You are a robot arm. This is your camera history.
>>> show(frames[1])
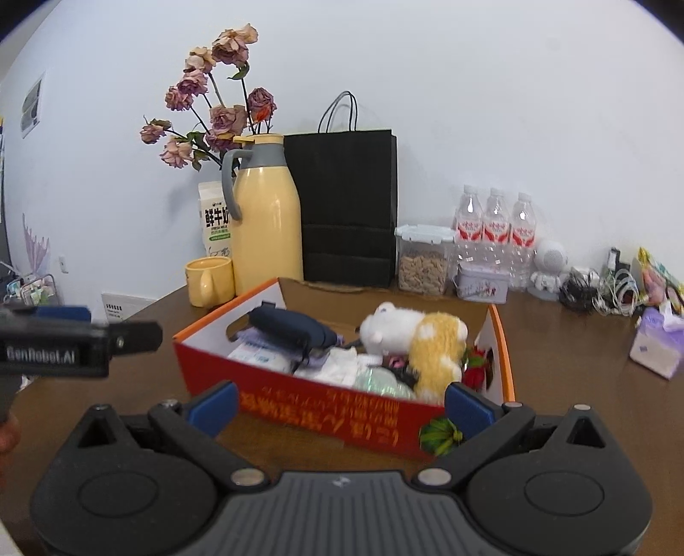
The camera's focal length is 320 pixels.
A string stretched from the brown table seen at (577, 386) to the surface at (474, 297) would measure 0.304 meters.
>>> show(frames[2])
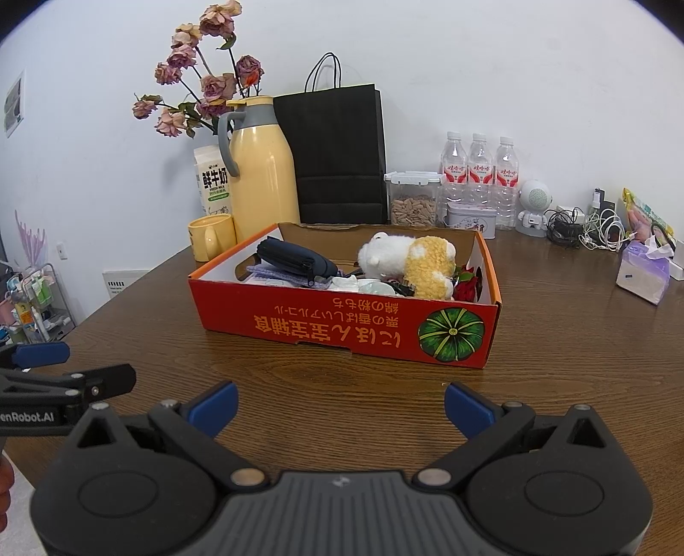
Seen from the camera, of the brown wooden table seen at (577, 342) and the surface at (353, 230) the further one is the surface at (353, 230).
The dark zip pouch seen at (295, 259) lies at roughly 0.342 meters from the camera.
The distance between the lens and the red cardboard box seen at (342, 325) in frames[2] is 0.302 meters.
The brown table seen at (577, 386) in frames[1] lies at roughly 0.329 meters from the camera.
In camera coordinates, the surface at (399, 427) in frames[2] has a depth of 0.235 meters.
